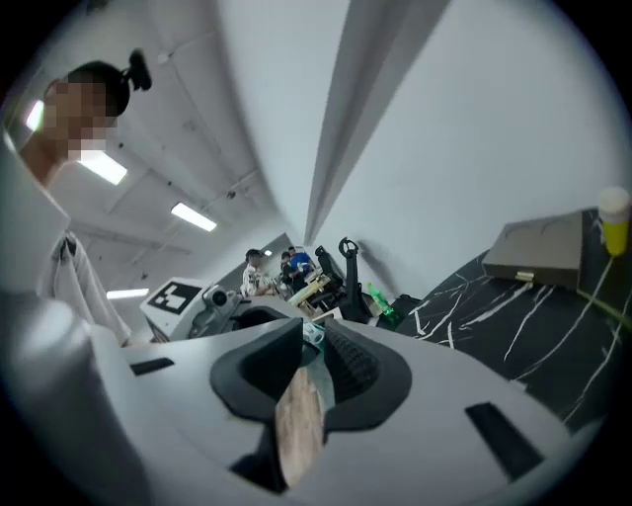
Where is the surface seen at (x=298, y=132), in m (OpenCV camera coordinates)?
(-0.096, -0.672, 0.749)

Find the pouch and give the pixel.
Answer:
[298,420]

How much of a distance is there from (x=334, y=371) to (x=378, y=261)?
1.309 m

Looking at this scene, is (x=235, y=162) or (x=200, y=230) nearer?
(x=235, y=162)

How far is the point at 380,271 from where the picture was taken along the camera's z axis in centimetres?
134.9

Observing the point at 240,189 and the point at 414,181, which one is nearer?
the point at 414,181

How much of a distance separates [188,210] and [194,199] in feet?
1.443

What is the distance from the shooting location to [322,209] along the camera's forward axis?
167.4 cm

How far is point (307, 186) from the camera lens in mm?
1169

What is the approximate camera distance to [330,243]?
7.497 feet

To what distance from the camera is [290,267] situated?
10.464ft

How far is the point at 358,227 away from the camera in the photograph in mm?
1225

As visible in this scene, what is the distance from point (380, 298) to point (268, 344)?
0.869m

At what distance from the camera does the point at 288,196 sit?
190.3cm

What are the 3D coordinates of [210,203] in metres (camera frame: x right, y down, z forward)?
(-2.115, -0.896, 2.606)

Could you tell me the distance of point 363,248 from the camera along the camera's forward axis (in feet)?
4.535

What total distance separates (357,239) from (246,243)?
3.317 metres

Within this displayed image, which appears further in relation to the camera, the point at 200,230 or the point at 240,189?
the point at 200,230
